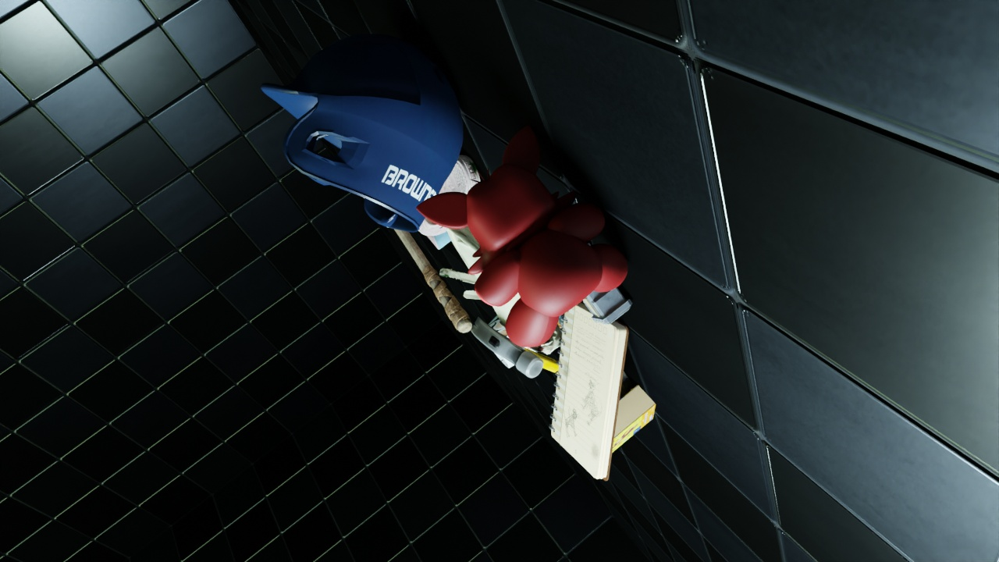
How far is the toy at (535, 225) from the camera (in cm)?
76.7
